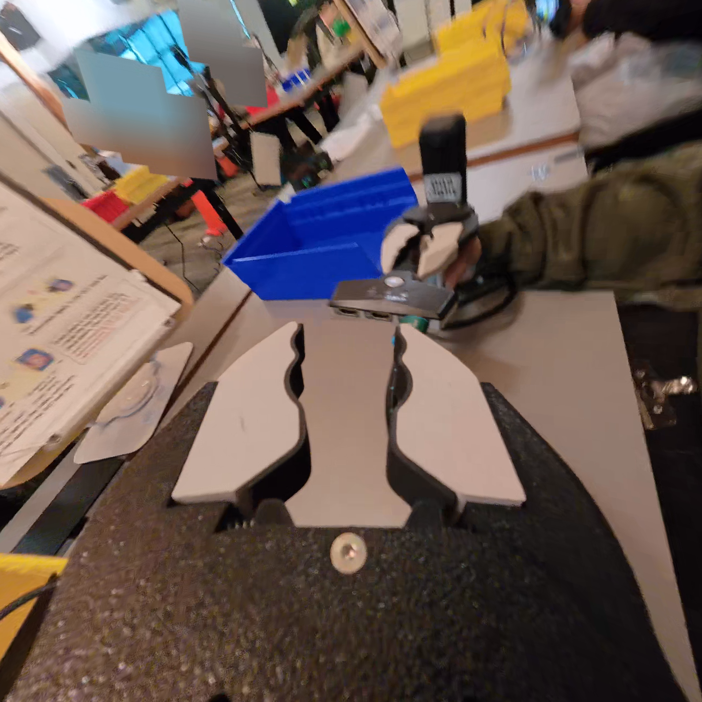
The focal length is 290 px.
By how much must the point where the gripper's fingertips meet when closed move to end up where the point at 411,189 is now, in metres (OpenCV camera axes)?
(0.103, -0.264, 0.359)

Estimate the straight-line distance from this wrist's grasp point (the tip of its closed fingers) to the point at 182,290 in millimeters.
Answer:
440

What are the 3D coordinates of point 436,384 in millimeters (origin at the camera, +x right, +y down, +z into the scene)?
(26, 10, 91)

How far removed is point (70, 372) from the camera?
0.375m

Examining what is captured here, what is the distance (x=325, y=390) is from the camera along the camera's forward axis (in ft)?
1.261

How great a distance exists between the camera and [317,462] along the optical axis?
12.71 inches

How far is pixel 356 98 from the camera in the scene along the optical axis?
345.8 centimetres

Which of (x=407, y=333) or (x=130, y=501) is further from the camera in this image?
(x=407, y=333)

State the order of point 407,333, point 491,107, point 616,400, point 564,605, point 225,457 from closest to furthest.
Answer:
point 564,605, point 225,457, point 407,333, point 616,400, point 491,107

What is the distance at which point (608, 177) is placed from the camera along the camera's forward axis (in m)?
0.301

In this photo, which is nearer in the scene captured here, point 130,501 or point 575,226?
point 130,501

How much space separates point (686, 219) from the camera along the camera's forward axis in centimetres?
27.1

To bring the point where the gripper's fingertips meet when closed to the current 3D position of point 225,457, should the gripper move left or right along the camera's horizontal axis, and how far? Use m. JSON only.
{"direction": "left", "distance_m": 0.029}

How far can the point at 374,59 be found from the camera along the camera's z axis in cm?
90.8

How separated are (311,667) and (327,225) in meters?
0.652

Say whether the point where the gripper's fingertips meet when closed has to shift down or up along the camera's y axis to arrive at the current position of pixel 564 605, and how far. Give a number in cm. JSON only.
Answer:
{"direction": "down", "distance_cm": 4.8}

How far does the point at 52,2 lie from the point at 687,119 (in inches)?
312.21

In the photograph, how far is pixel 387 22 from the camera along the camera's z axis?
96.7 cm

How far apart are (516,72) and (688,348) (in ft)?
3.109

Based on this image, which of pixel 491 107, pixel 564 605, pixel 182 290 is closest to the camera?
pixel 564 605

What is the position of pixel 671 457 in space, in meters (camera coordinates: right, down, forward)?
(0.261, 0.087, 0.240)

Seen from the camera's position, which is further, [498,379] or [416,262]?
[416,262]

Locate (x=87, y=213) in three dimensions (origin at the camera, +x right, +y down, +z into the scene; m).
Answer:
(-0.381, -0.199, 0.426)

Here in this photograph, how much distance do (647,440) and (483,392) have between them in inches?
11.04

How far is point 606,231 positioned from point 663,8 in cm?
78.9

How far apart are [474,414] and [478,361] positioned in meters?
0.269

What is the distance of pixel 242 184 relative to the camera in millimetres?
4384
